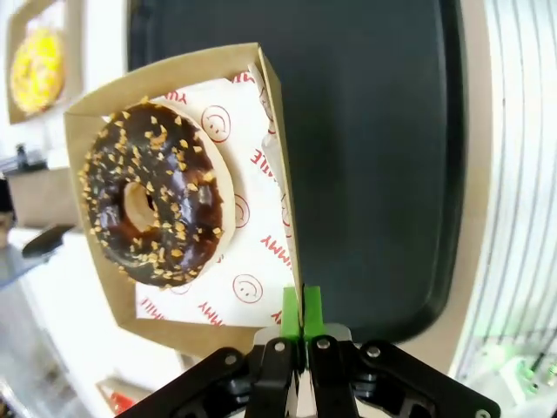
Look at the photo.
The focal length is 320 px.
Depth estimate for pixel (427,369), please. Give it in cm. 8.5cm
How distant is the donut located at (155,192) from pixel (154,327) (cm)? 9.9cm
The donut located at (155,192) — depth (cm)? 12.4cm
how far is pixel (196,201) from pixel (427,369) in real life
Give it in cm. 10.4cm
